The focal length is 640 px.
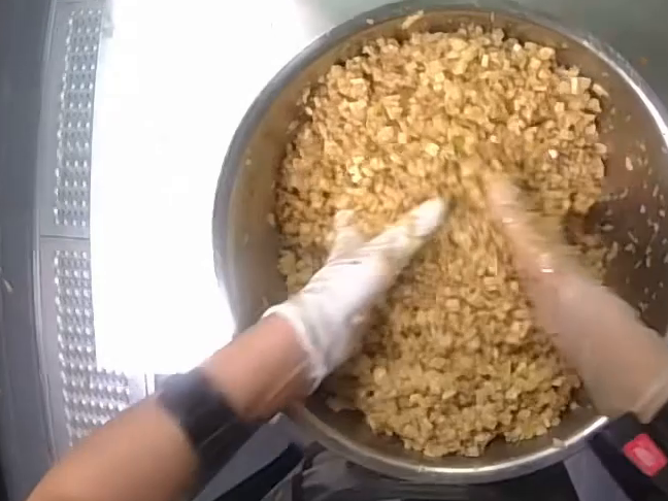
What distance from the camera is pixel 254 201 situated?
0.490 meters

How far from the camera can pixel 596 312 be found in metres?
0.418

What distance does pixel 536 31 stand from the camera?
1.477 ft

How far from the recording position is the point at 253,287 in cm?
48.8

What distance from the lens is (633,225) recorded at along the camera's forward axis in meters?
0.496

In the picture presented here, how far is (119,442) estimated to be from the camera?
1.162ft

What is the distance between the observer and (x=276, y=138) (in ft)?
1.593

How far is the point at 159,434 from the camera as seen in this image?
0.356 m

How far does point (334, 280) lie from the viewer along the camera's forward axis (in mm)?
425
